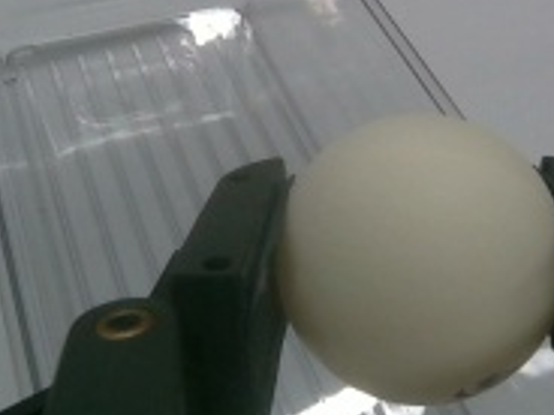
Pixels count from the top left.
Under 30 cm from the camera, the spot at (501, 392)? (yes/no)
yes
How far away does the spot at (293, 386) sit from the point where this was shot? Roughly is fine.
approximately 19 cm
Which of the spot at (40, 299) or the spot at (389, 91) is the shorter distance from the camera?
the spot at (40, 299)
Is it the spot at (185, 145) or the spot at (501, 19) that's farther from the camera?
the spot at (501, 19)
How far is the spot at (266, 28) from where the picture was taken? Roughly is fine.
approximately 27 cm
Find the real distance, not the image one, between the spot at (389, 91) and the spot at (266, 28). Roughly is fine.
approximately 6 cm
